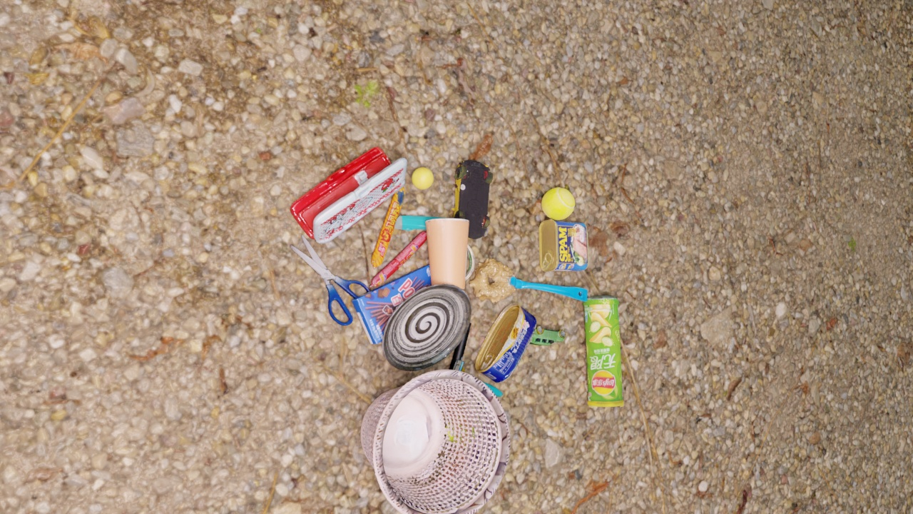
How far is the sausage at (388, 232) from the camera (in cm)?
116.2
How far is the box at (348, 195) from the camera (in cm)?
110.1
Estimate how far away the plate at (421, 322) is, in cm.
113.6
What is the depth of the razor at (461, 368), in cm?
120.0
